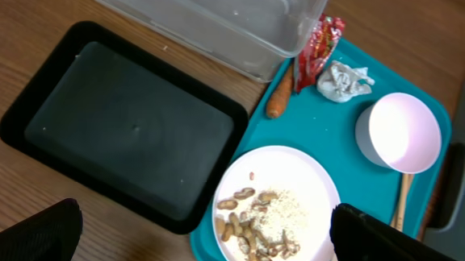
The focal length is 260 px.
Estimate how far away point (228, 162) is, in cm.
36.4
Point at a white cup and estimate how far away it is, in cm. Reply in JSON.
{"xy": [397, 128], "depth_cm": 41.5}
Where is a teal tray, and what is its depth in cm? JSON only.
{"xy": [313, 128], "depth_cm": 40.9}
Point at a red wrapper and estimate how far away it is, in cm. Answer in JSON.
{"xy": [312, 60], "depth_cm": 40.2}
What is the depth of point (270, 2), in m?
0.439
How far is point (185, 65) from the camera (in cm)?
39.9
